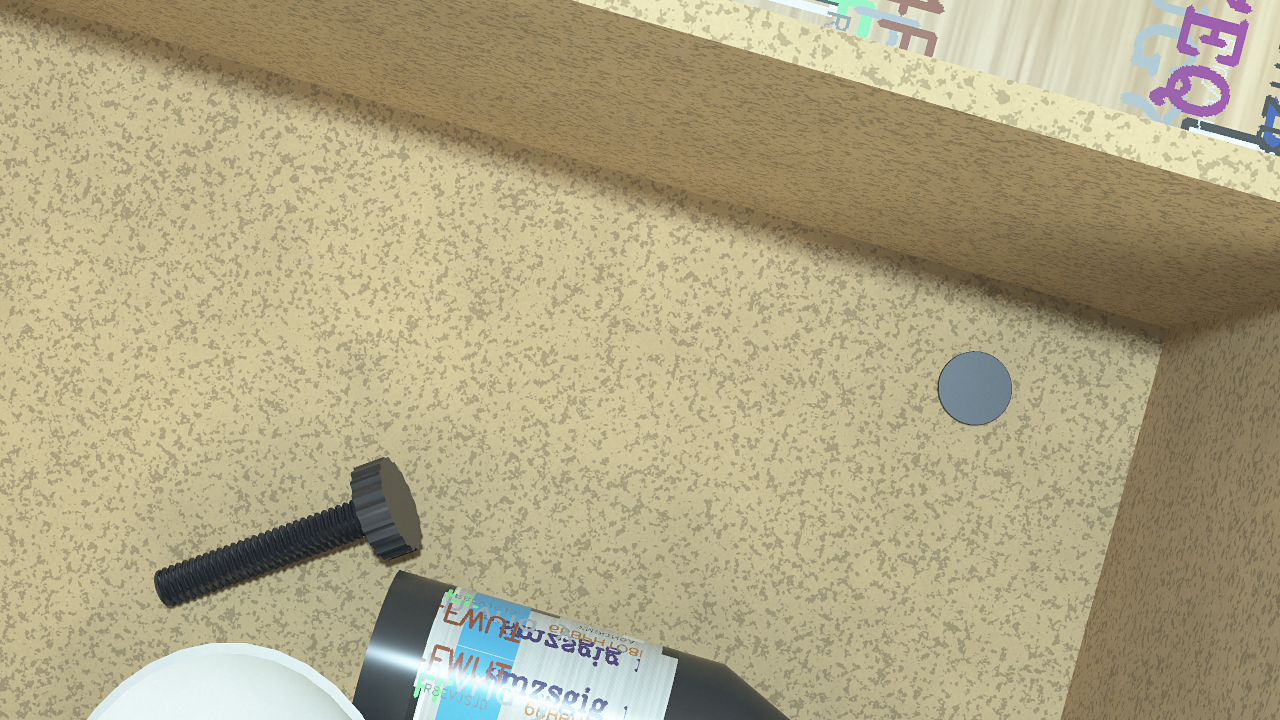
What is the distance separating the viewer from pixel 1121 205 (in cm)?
45.6

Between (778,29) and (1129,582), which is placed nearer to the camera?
(778,29)

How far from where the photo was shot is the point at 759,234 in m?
0.625

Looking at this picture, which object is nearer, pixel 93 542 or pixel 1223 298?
pixel 1223 298

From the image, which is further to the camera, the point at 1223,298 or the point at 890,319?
the point at 890,319

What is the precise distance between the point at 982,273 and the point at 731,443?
0.091 m

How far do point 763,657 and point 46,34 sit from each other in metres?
0.286

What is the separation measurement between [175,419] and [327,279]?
0.062 meters

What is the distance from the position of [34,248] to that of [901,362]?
0.263 metres

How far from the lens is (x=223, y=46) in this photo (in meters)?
0.604

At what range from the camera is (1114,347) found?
623 millimetres

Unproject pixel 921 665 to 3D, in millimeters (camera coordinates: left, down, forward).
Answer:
(-84, 91, 618)

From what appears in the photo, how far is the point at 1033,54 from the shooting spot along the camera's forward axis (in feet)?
2.070

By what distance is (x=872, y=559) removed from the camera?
62.0cm

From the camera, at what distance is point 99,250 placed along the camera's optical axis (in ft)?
2.049

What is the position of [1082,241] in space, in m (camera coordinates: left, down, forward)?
(-0.110, -0.029, 0.516)

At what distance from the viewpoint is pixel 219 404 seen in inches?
24.49
